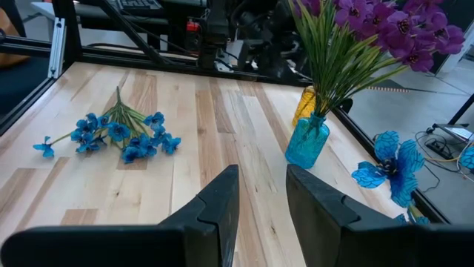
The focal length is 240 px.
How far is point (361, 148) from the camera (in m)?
0.58
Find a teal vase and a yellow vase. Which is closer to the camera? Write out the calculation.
Teal vase: at (309, 136), depth ≈ 44.7 cm
Yellow vase: at (306, 104), depth ≈ 56.1 cm
Comparison: 44.7 < 56.1
Answer: teal vase
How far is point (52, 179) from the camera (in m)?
0.34
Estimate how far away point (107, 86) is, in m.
0.58
